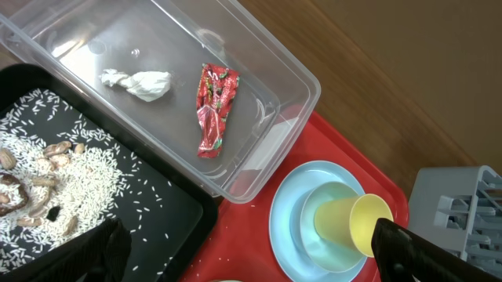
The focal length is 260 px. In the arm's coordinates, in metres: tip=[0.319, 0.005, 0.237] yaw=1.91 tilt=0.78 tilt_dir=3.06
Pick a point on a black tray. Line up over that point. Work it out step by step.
Black tray: at (185, 216)
Where the gripper would land: (176, 211)
Error right in the image ~ 0.011 m
Error up in the image ~ -0.006 m
Image right, in the arm's axes = (cos(yaw), sin(yaw)) = (cos(1.91), sin(1.91)) = (-0.333, 0.943)
Image up, in the arm's axes = (-sin(yaw), cos(yaw)) = (-0.943, -0.333)
Move = error right * image right + error up * image up = 0.011 * (-0.333, 0.943) + (-0.006) * (-0.943, -0.333) = (0.002, 0.012) m
Goal = tip + move = (0.319, 0.005) + (0.002, 0.012) = (0.321, 0.017) m
Length of the move = sqrt(0.002**2 + 0.012**2) = 0.012 m
Lined up to begin with (within 0.02 m)? 0.012 < 0.02, so yes
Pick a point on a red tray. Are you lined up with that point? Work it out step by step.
Red tray: at (236, 258)
Where the gripper would land: (176, 211)
Error right in the image ~ 0.081 m
Error up in the image ~ -0.059 m
Image right, in the arm's axes = (cos(yaw), sin(yaw)) = (cos(1.91), sin(1.91)) = (-0.333, 0.943)
Image up, in the arm's axes = (-sin(yaw), cos(yaw)) = (-0.943, -0.333)
Move = error right * image right + error up * image up = 0.081 * (-0.333, 0.943) + (-0.059) * (-0.943, -0.333) = (0.029, 0.096) m
Goal = tip + move = (0.319, 0.005) + (0.029, 0.096) = (0.348, 0.101) m
Length of the move = sqrt(0.029**2 + 0.096**2) = 0.100 m
Lined up (within 0.02 m)? 0.100 >= 0.02, so no
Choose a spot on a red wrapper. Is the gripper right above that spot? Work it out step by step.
Red wrapper: at (218, 84)
Where the gripper would land: (176, 211)
Error right in the image ~ 0.043 m
Error up in the image ~ 0.173 m
Image right, in the arm's axes = (cos(yaw), sin(yaw)) = (cos(1.91), sin(1.91)) = (-0.333, 0.943)
Image up, in the arm's axes = (-sin(yaw), cos(yaw)) = (-0.943, -0.333)
Move = error right * image right + error up * image up = 0.043 * (-0.333, 0.943) + 0.173 * (-0.943, -0.333) = (-0.177, -0.017) m
Goal = tip + move = (0.319, 0.005) + (-0.177, -0.017) = (0.142, -0.012) m
Length of the move = sqrt((-0.177)**2 + (-0.017)**2) = 0.178 m
Lined up (within 0.02 m)? 0.178 >= 0.02, so no
